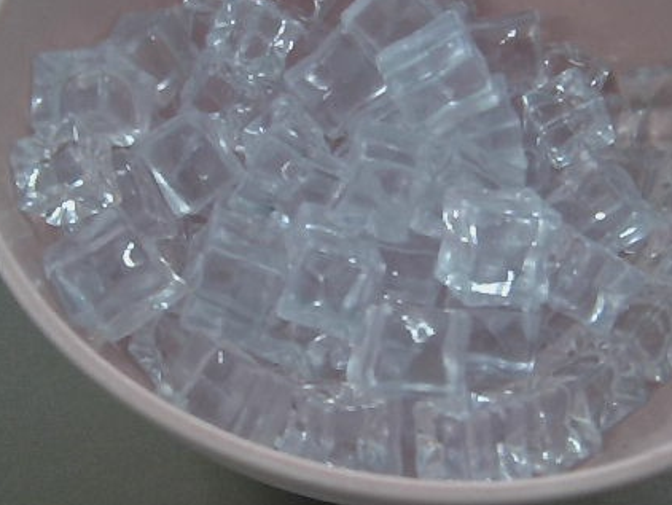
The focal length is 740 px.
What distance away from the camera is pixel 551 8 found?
24.3 centimetres

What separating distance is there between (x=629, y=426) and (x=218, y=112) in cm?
13.2

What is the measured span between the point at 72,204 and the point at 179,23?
72 millimetres

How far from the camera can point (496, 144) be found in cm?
20.8

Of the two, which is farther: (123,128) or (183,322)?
(123,128)

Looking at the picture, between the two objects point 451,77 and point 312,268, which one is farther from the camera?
point 451,77

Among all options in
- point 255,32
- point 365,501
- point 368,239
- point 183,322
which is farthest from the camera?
point 255,32

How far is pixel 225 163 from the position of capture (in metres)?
0.197

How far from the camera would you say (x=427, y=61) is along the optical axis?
0.204 metres

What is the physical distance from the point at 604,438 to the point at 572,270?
1.67 inches

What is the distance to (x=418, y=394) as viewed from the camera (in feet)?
0.551

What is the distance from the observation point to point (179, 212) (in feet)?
0.615

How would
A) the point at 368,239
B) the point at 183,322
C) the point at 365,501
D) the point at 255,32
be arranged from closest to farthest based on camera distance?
the point at 365,501, the point at 183,322, the point at 368,239, the point at 255,32

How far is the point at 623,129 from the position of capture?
0.222 metres

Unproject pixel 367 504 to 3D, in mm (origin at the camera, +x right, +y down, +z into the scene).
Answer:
(6, 45, 133)

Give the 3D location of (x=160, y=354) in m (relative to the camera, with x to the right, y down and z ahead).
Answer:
(-0.039, 0.023, 0.164)

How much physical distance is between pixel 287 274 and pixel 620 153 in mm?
106

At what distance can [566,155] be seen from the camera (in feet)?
0.695

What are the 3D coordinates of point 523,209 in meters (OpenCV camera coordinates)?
(0.047, -0.011, 0.191)

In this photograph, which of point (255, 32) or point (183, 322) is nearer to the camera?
point (183, 322)

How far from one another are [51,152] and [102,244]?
0.026m

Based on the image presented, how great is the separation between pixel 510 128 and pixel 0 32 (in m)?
0.134

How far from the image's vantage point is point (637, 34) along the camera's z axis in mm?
230
